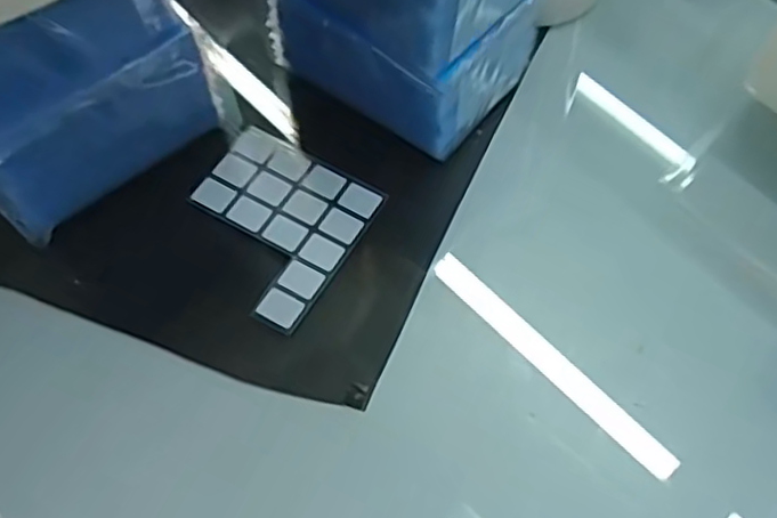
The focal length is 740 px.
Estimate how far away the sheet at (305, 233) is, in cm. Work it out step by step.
Edges: (353, 181), (260, 320)
Physical span ≈ 9.0 cm
Span in the image = √((353 − 260)² + (320 − 181)²) = 167 px
Depth = focal length × physical span / span in the image = 740 × 9.0 / 167 = 39.9 cm
